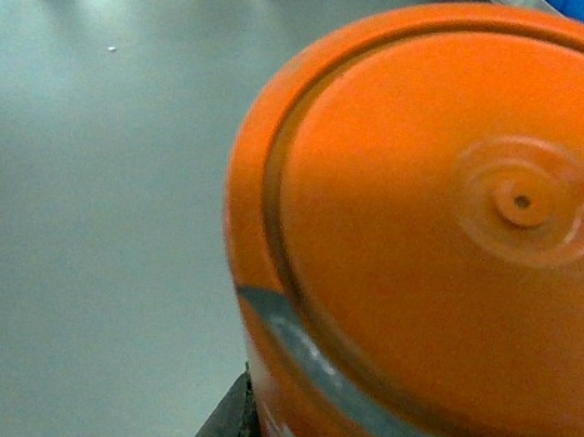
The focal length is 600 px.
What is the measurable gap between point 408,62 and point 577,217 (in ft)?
0.094

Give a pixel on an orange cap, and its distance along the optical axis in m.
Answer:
(504, 283), 0.071 m

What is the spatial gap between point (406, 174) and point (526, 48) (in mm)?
21

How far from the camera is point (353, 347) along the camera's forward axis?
7.0cm

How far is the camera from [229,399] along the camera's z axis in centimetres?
9.0

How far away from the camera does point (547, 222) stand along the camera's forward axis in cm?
7.2

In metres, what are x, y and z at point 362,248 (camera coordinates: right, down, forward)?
(0.009, 0.004, 0.073)

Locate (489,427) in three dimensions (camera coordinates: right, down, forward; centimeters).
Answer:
(2.3, 2.4, 6.7)

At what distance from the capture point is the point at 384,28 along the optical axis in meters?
0.073

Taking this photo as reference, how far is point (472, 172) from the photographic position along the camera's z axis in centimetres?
7.4

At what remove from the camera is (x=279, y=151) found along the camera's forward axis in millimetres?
76

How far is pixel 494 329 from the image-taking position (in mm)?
70

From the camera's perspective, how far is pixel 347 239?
2.91 inches

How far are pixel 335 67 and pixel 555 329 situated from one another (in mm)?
42

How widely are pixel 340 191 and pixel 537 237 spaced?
0.99 inches
